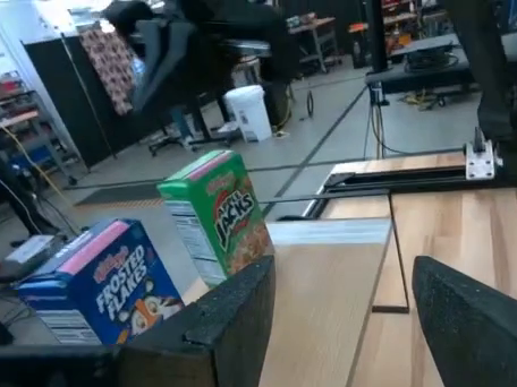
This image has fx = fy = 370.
Q: how far to strafe and how far to raise or lower to aim at the blue cereal box at (100, 293)
(A) right 0.15 m, then down 0.08 m
(B) left 0.15 m, then up 0.08 m
(C) right 0.15 m, then up 0.08 m
(D) left 0.15 m, then down 0.08 m
A: (D)
Q: Check the distance from my fingertips to the green box at (209, 194).
(A) 0.40 m
(B) 0.24 m
(C) 0.14 m
A: (B)
Q: By how much should the gripper move forward to bring its tips level with the blue cereal box at (100, 293)?
(A) 0.07 m
(B) 0.10 m
A: (B)
